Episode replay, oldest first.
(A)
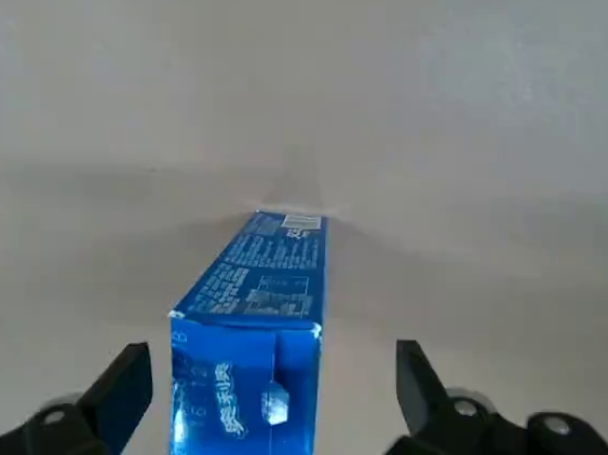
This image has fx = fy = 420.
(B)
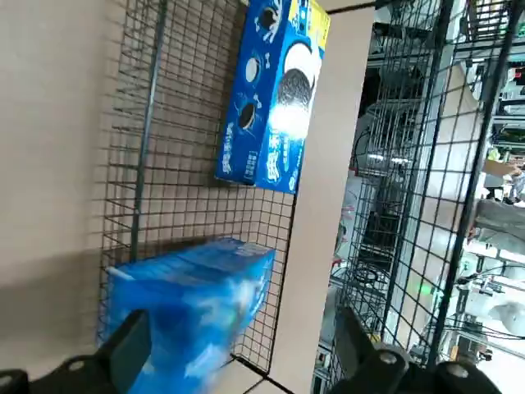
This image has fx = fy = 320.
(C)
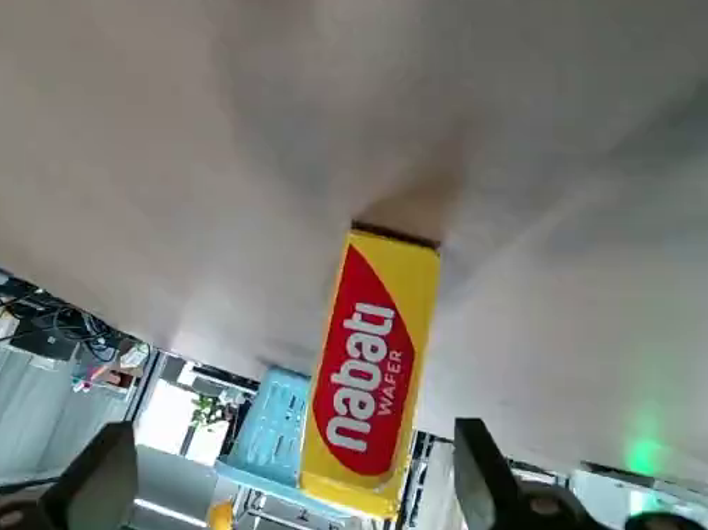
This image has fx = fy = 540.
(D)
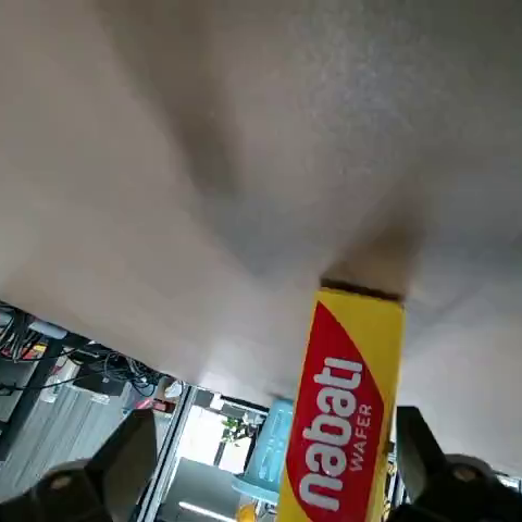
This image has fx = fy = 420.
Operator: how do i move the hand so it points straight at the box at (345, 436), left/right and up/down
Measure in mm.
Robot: 23 mm right / 2 mm down
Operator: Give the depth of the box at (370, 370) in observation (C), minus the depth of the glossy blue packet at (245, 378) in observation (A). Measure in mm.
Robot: 40 mm
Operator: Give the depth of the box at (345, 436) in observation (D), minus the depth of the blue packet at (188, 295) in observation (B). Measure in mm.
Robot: -30 mm
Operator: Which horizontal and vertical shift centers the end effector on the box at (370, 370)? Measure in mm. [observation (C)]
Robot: 22 mm right / 5 mm up
